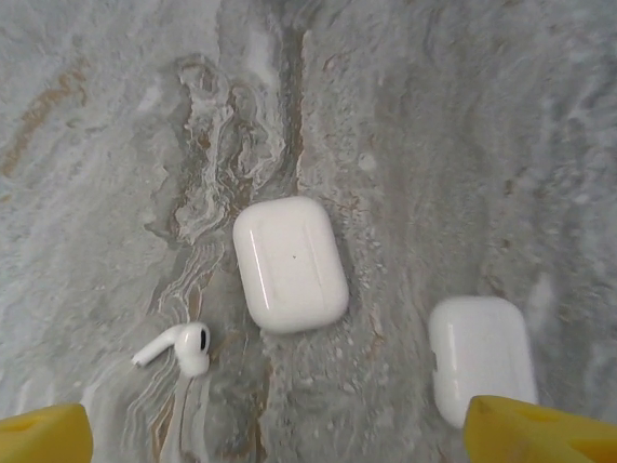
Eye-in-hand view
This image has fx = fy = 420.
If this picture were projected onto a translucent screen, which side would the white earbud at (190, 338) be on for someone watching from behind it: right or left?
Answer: right
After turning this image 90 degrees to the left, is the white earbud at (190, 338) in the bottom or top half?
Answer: bottom
